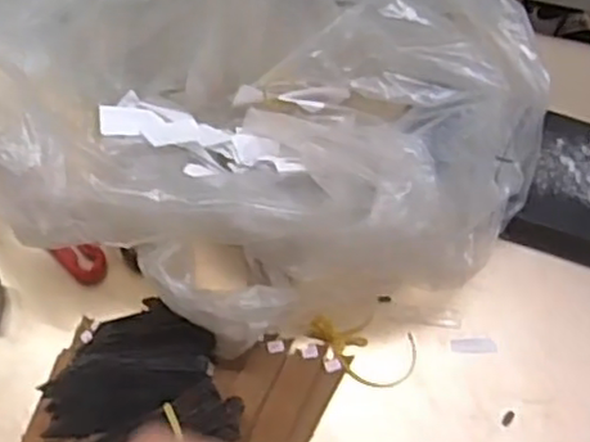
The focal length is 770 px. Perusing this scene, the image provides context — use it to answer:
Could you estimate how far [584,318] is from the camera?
0.440m

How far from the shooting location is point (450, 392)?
0.417 metres

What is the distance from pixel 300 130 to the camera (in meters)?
0.424

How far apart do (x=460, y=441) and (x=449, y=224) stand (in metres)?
0.111

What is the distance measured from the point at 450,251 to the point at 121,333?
16.7cm

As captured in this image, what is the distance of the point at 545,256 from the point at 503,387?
8.2cm

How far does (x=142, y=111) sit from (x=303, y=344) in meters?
0.166

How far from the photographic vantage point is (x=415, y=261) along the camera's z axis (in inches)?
14.87

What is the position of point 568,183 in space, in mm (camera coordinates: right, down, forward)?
(155, -23, 453)

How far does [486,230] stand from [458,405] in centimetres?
9.1

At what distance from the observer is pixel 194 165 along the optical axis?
0.401 metres

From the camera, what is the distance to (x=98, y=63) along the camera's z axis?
439mm

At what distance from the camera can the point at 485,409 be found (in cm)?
41.5

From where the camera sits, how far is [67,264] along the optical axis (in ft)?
1.386

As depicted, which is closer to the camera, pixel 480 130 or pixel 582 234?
pixel 480 130

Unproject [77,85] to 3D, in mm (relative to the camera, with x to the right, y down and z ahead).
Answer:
(-129, -80, 444)

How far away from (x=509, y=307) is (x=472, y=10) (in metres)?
0.168

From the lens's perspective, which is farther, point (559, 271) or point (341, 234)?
point (559, 271)

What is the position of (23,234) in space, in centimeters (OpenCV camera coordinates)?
(-12.9, 0.6, 36.0)

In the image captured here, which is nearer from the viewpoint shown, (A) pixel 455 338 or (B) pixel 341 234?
(B) pixel 341 234

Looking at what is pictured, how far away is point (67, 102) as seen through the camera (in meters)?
0.449
